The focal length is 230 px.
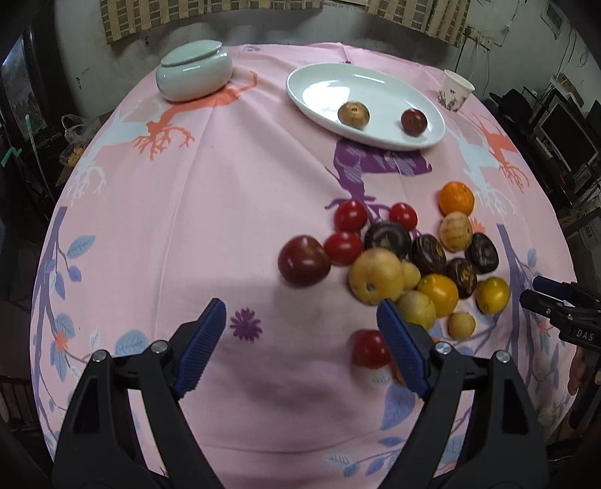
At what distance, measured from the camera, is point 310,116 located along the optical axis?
25.7 centimetres

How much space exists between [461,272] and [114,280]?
334 millimetres

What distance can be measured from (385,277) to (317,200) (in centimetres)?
10.7

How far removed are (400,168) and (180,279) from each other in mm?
272

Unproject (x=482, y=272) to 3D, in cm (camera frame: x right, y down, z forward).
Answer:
(20.2, 3.7, 19.6)

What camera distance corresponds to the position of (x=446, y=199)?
22.3 cm

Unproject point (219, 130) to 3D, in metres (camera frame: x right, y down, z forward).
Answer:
(-0.106, -0.141, 0.264)

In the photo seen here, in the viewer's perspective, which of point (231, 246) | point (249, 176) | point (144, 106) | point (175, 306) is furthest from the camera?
point (144, 106)

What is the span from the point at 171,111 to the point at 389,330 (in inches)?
15.83

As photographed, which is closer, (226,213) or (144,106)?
(226,213)

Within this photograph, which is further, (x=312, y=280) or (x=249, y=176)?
(x=249, y=176)

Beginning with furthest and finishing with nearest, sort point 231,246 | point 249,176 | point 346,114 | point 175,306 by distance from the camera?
point 346,114 > point 249,176 > point 231,246 > point 175,306

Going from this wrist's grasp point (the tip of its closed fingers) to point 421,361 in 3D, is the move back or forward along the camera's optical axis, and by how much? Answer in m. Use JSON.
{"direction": "back", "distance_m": 0.063}

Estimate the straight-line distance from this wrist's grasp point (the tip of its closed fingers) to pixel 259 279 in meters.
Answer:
0.067

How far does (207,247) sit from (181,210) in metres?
0.052

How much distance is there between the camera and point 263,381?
150mm

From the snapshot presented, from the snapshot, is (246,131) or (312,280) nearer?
(312,280)

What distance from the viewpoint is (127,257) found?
178mm

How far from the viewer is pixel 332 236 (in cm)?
19.3

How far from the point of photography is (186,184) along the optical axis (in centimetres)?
22.2

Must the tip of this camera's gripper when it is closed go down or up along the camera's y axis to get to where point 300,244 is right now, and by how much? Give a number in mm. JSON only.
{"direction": "up", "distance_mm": 31}

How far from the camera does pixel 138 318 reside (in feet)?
0.515

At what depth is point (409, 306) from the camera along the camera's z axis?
15.3 centimetres

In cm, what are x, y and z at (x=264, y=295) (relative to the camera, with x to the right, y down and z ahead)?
(-2.9, 4.5, 18.3)

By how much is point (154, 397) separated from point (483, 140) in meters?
0.556

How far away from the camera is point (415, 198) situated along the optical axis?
242 mm

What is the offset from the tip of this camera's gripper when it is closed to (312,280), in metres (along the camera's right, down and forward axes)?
(0.009, -0.005, 0.039)
